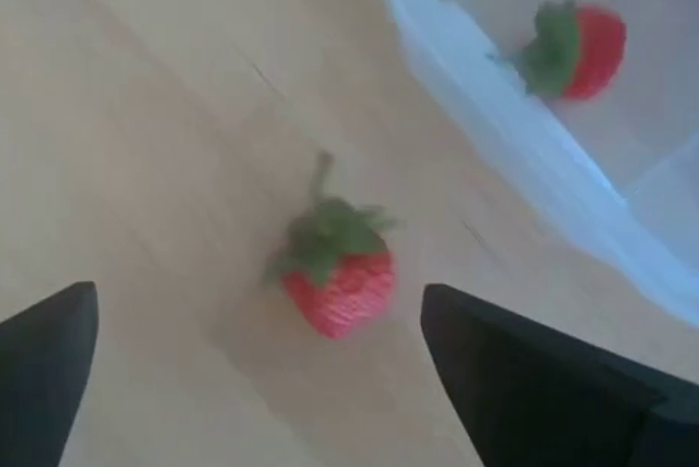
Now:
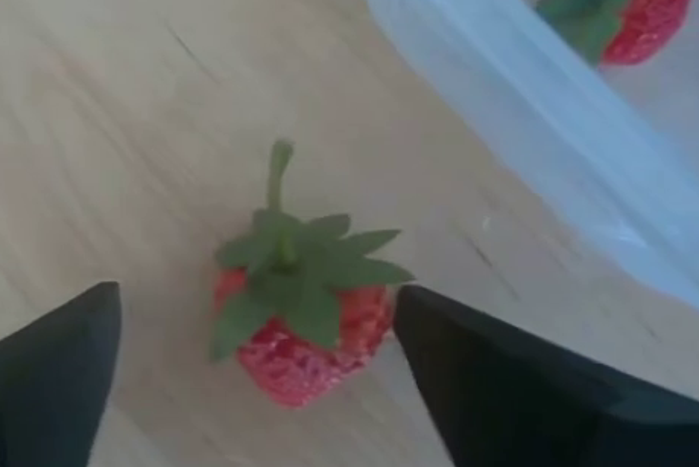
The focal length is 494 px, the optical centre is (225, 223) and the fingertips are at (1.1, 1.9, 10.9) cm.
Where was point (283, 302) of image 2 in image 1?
[323, 263]
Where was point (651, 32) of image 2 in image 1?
[595, 81]
